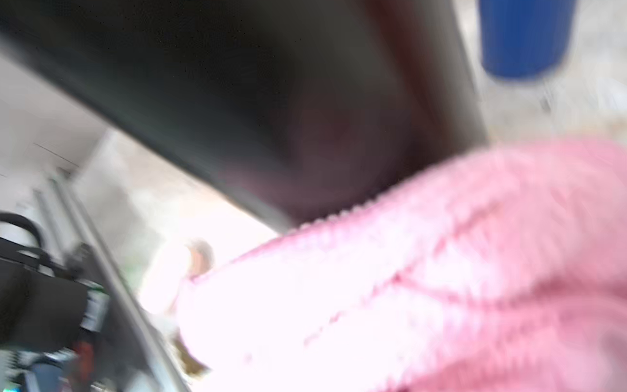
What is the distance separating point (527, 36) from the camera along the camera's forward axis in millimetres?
209

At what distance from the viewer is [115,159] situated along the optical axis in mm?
515

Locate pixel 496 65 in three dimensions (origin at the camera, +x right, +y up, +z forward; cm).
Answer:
(14.5, 9.6, 24.2)

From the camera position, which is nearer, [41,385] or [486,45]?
[486,45]

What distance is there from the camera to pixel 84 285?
14.54 inches

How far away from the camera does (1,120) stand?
1.708 ft

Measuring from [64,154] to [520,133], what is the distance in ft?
2.15

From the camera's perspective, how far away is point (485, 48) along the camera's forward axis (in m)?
0.24

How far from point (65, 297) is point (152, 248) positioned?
3.22 inches

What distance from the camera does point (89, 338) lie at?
0.34m

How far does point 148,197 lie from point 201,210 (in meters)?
0.10

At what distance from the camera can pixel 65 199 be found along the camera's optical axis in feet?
1.73

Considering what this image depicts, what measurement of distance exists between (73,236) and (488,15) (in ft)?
1.75

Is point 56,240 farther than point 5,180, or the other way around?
point 5,180

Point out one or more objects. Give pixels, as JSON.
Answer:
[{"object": "black cylindrical thermos", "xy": [202, 43]}]

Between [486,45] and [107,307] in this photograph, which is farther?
[107,307]

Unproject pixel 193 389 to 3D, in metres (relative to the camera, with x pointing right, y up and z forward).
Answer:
(-0.097, -0.149, 0.280)

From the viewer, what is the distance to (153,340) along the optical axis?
0.32 metres
